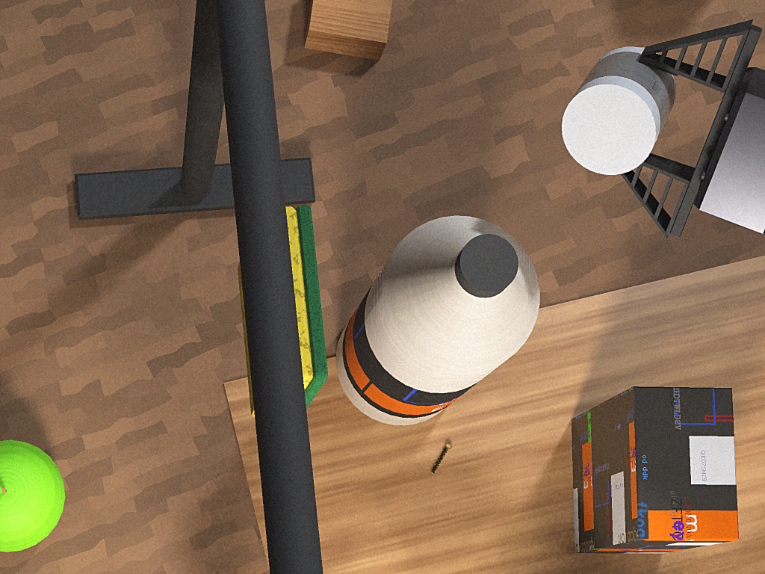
Find the distance between the spot at column 211, row 115 and the bolt @ column 441, row 457.
A: 311 mm
B: 175 mm
C: 99 mm
D: 552 mm
-> A
Find the distance between the spot at column 602, row 423 and the box @ column 655, row 471.
A: 52 mm
B: 83 mm
-> B
Find the distance between the bottle @ column 618, row 113 and the spot at column 387, row 27.
A: 83 mm
B: 360 mm
C: 750 mm
D: 172 mm
-> B
Find the distance between the spot at column 523, row 270 and the spot at column 196, row 154.
A: 502 mm
B: 1056 mm
C: 239 mm
-> C
Find the distance between the spot at column 276, row 176 and the spot at column 462, row 544.
A: 996 mm
B: 521 mm
-> B
Could you estimate how far the box @ column 655, row 471 is from the camera?
A: 1027 mm
B: 1747 mm
-> A
Of the spot at column 462, row 544 and the bottle @ column 618, row 113, which lies nearer to the camera?
A: the bottle @ column 618, row 113
B: the spot at column 462, row 544
-> A
Assess if the spot at column 276, row 176 is at a larger distance from the camera than the spot at column 196, row 154.
A: No
B: Yes
-> A
